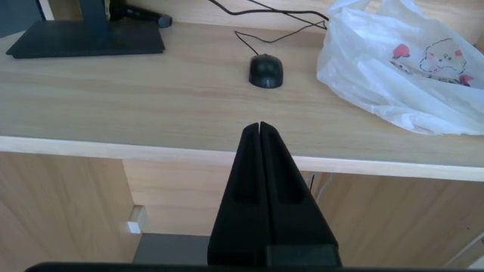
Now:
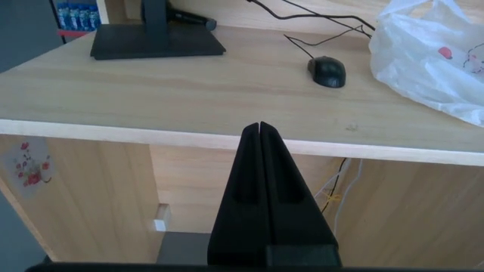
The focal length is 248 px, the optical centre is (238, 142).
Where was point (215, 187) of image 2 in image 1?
[189, 188]
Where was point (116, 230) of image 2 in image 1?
[73, 235]
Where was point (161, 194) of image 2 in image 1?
[135, 196]
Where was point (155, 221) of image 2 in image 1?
[128, 223]
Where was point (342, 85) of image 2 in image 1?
[279, 85]
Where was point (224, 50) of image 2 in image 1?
[163, 48]
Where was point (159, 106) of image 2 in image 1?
[56, 111]
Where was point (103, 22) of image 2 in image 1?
[47, 18]
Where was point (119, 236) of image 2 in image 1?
[78, 241]
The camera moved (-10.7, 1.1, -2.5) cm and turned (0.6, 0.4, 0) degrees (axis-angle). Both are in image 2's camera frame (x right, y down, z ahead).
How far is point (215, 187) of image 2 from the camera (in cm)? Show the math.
Match in image 1: (189, 188)
Lens distortion: small
With the camera's turn undone = (189, 188) rotated by (-0.6, -0.4, 0) degrees = (187, 191)
Disparity in x = 187 - 215 = -28 px
Pixels from centre = 187 - 238 = -51 px
Depth = (focal length × move right - pixels from centre × move ahead) / disparity = (248 × (-10.7) - (-51) × (-2.5)) / (-28) = (-2653.6 - 127.5) / (-28) = -2781.1 / (-28) = 99.3 cm
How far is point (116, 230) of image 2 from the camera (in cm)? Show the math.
Match in image 1: (73, 235)
Lens distortion: small
With the camera's turn undone = (73, 235) rotated by (-0.6, -0.4, 0) degrees = (70, 238)
Disparity in x = 70 - 116 = -46 px
Pixels from centre = 70 - 238 = -168 px
Depth = (focal length × move right - pixels from centre × move ahead) / disparity = (248 × (-10.7) - (-168) × (-2.5)) / (-46) = (-2653.6 - 420) / (-46) = -3073.6 / (-46) = 66.8 cm
